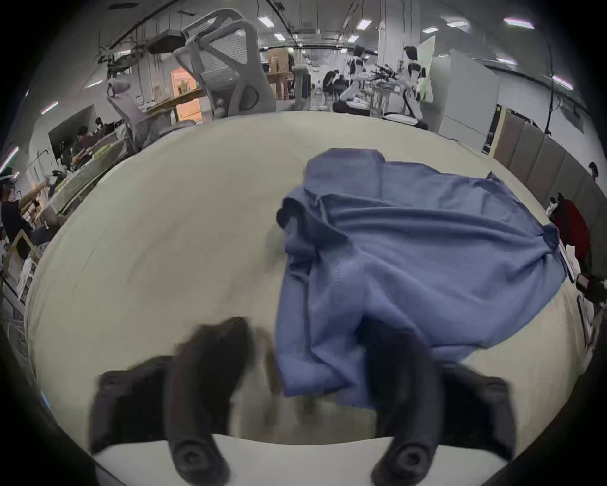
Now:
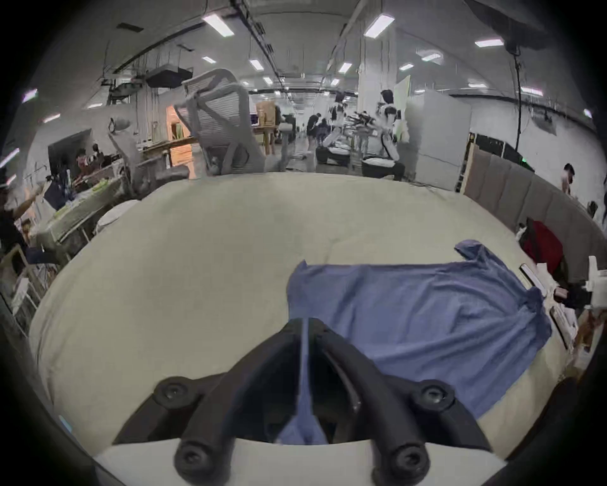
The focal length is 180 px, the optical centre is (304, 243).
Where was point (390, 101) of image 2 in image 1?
[414, 57]
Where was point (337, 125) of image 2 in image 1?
[356, 79]
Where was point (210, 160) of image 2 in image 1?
[215, 103]
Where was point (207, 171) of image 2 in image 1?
[212, 115]
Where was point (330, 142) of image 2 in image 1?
[348, 97]
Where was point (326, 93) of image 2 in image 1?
[344, 50]
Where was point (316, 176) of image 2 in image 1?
[334, 114]
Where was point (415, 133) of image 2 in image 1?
[440, 94]
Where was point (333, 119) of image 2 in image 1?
[351, 73]
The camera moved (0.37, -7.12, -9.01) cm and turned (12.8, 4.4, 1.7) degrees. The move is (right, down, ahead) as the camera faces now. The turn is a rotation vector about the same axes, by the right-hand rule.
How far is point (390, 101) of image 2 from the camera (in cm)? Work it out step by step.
Same point in image 1: (414, 57)
Lens distortion: too large to triangulate
Depth ≈ 197.3 cm
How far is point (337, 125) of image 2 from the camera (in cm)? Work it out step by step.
Same point in image 1: (356, 79)
Lens distortion: too large to triangulate
Depth ≈ 287.9 cm
